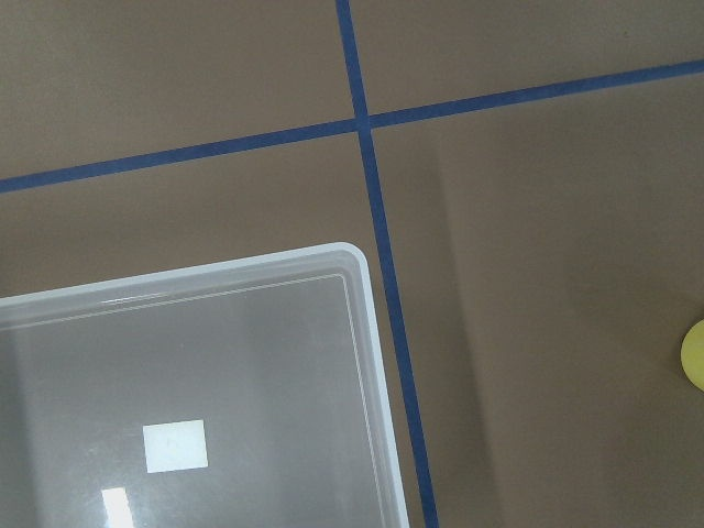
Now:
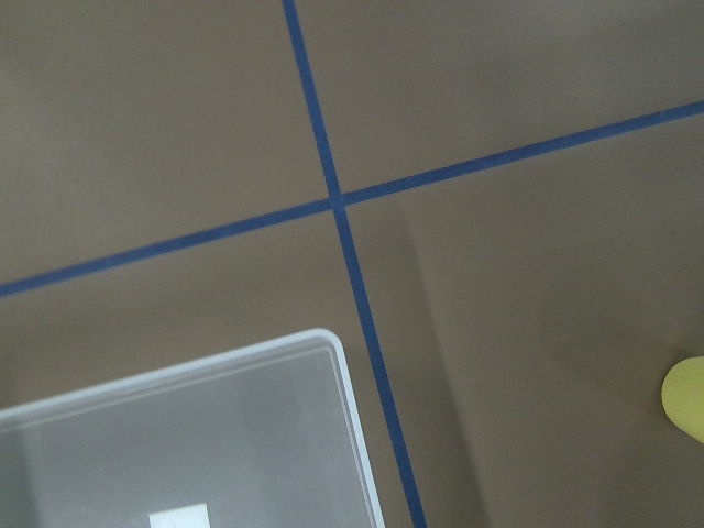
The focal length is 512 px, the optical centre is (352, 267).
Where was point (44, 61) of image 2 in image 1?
out of view
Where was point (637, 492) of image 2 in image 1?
[644, 447]
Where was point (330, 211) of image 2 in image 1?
[355, 132]
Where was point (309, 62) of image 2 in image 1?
out of view
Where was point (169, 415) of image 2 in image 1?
[171, 328]
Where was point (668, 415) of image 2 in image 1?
[685, 372]
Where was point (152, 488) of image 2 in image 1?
[148, 401]
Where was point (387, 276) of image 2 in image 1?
[410, 205]
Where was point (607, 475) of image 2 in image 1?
[615, 428]
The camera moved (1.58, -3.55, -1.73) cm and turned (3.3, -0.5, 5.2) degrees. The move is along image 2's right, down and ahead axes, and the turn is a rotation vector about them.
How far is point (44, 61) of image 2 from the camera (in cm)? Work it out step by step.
In image 1: out of view, so can't triangulate
Depth by eye ≈ 42.4 cm
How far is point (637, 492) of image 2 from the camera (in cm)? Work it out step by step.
In image 1: (644, 447)
Lens distortion: small
Without the rotation = (644, 447) rotated by (-3.3, 0.5, -5.2) degrees = (673, 453)
Disparity in y = 453 - 492 = -39 px
Pixels from centre = 453 - 267 = 186 px
Depth = (focal length × move down - pixels from centre × move ahead) / disparity = (512 × (-3.55) - 186 × (-1.73)) / (-39) = (-1817.6 - (-321.78)) / (-39) = -1495.82 / (-39) = 38.4 cm
